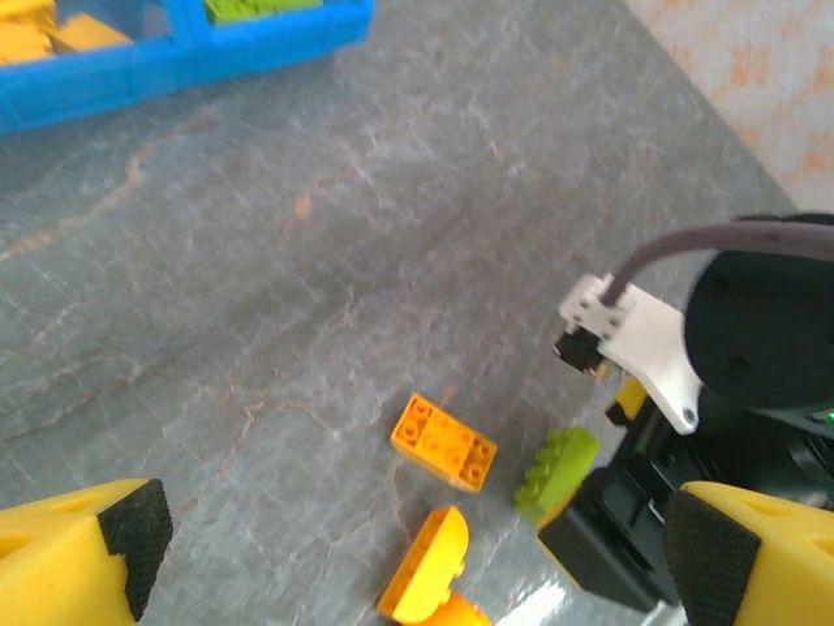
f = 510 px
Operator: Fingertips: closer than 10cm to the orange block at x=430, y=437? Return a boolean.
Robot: false
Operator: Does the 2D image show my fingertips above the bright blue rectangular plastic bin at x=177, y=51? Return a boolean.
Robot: false
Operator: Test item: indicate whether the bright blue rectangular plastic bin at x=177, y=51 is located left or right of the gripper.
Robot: left
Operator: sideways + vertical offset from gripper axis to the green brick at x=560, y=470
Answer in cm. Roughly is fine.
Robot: right: 9cm; down: 16cm
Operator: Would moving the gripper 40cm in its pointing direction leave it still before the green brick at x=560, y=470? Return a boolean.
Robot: false
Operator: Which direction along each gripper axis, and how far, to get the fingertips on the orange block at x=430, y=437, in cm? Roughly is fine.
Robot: right: 1cm; down: 13cm; forward: 18cm
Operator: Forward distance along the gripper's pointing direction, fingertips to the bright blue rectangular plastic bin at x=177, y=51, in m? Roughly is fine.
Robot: 0.29m
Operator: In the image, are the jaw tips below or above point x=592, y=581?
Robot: above
